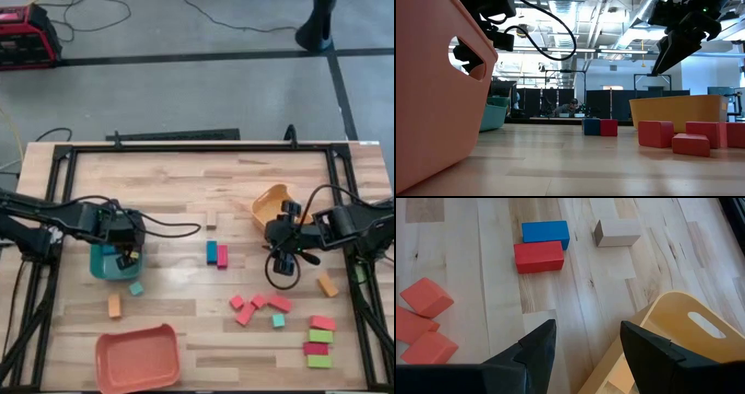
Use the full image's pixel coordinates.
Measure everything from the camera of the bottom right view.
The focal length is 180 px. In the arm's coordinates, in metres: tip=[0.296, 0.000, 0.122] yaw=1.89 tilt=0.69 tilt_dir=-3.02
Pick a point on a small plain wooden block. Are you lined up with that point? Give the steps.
Small plain wooden block: pixel (617, 232)
Spot straight below the gripper: (566, 341)
Gap right in the picture ~ 0.066 m
Gap up in the picture ~ 0.150 m
Picture right, in the arm's axes = (cos(yaw), sin(yaw)) = (cos(1.89), sin(1.89)) = (-0.314, 0.949)
Picture up, in the arm's axes = (-sin(yaw), cos(yaw)) = (-0.949, -0.314)
Move = gap right * picture right + gap up * picture up = 0.066 * (-0.314, 0.949) + 0.150 * (-0.949, -0.314) = (-0.163, 0.016) m
New position = tip + move = (0.296, 0.000) + (-0.163, 0.016) = (0.133, 0.016) m
Distance to move = sqrt((-0.163)**2 + 0.016**2) = 0.164 m
Lined up (within 0.02 m)? 0.164 >= 0.02, so no
